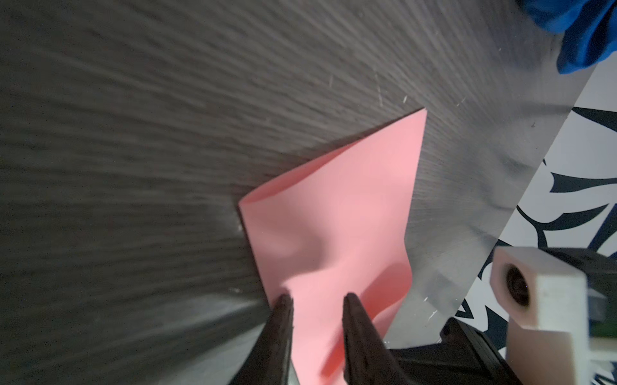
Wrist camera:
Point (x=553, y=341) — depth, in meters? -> 0.109m
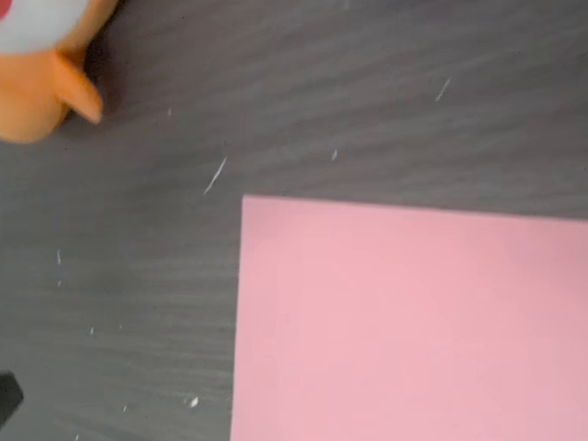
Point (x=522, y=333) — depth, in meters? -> 0.173m
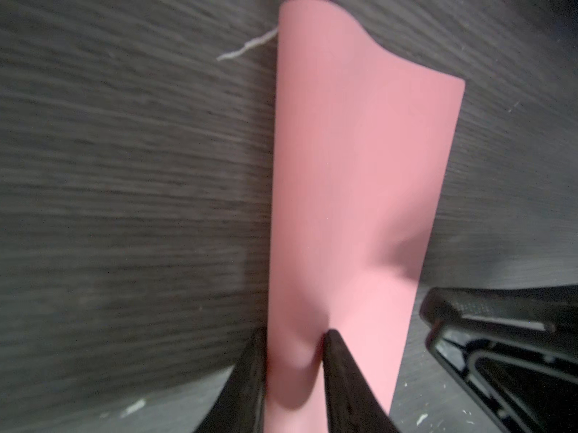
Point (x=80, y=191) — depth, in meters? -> 0.062m
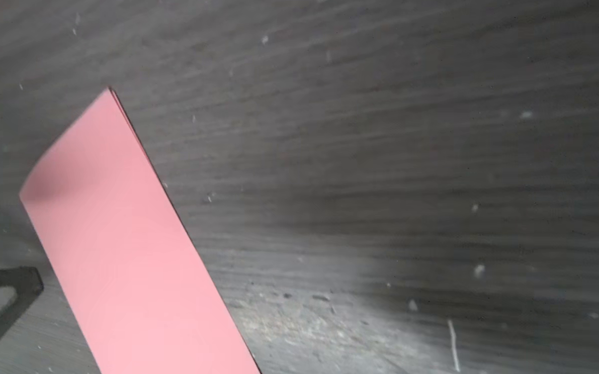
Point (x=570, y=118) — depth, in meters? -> 0.101m
